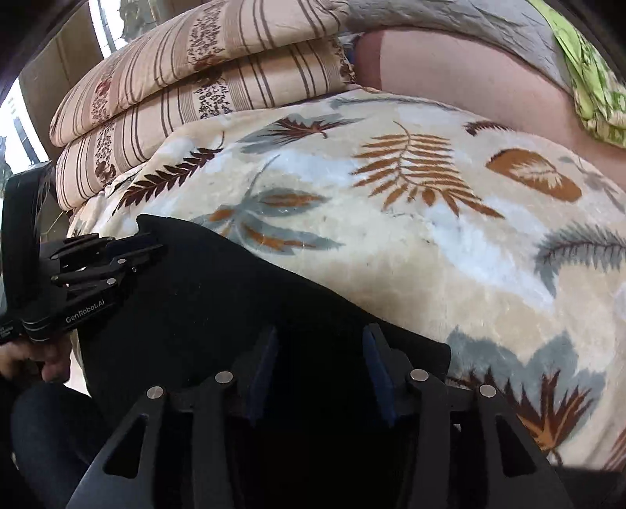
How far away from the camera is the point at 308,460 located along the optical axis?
89 mm

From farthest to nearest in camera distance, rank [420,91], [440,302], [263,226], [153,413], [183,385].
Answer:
[420,91], [263,226], [440,302], [183,385], [153,413]

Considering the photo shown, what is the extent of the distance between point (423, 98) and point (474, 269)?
0.43m

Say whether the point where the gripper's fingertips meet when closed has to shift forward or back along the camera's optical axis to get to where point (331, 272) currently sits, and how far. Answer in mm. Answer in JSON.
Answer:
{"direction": "forward", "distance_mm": 24}

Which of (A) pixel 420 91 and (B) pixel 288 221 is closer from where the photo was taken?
(B) pixel 288 221

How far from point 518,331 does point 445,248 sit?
77 millimetres

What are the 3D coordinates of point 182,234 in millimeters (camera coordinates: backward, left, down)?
(-178, 115, -30)

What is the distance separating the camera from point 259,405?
7.5 centimetres

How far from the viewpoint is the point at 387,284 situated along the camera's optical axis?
5.59 inches

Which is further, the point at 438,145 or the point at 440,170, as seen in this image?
the point at 438,145

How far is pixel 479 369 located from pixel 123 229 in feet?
1.24

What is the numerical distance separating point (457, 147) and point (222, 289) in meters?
0.29

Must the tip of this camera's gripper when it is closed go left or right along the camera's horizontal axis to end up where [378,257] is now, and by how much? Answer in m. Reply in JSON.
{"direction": "right", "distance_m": 0.038}

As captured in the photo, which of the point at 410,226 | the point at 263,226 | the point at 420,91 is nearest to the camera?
the point at 410,226

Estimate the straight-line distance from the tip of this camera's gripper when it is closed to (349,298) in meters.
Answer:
0.03

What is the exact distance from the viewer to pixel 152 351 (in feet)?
0.39

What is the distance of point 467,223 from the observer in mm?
157

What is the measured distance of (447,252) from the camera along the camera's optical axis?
0.15 meters

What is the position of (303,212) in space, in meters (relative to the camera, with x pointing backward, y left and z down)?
(-0.187, 0.013, -0.046)

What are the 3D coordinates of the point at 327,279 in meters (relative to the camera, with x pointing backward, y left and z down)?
(-0.151, -0.005, 0.006)

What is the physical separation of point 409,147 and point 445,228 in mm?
131

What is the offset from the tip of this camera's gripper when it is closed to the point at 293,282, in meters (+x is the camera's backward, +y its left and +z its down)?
(-0.009, 0.016, -0.029)

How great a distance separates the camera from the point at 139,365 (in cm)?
11.4

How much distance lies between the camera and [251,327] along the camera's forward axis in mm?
127

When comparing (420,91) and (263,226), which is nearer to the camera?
(263,226)

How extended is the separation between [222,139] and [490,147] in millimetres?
384

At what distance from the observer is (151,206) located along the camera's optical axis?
248 mm
